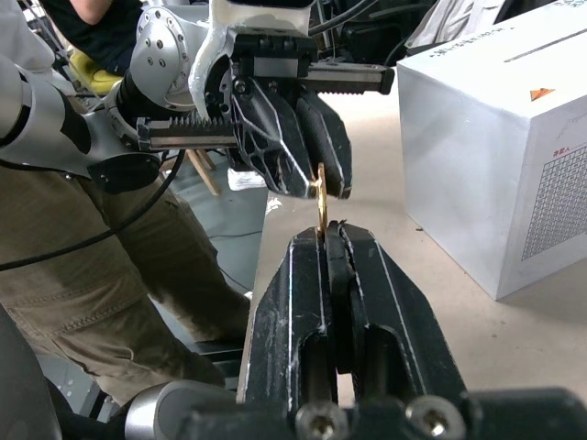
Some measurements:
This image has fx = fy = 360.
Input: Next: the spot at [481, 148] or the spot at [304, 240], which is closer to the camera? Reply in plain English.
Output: When the spot at [481, 148] and the spot at [304, 240] are compared by distance to the camera, the closer is the spot at [304, 240].
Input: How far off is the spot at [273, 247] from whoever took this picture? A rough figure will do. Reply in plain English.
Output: From the look of it, the spot at [273, 247] is 343 millimetres from the camera.
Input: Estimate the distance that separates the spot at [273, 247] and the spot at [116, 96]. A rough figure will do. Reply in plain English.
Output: The distance of the spot at [273, 247] from the spot at [116, 96] is about 187 millimetres.
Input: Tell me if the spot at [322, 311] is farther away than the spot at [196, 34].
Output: No
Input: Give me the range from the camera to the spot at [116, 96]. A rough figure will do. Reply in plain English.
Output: The camera sees the spot at [116, 96] at a depth of 295 millimetres.
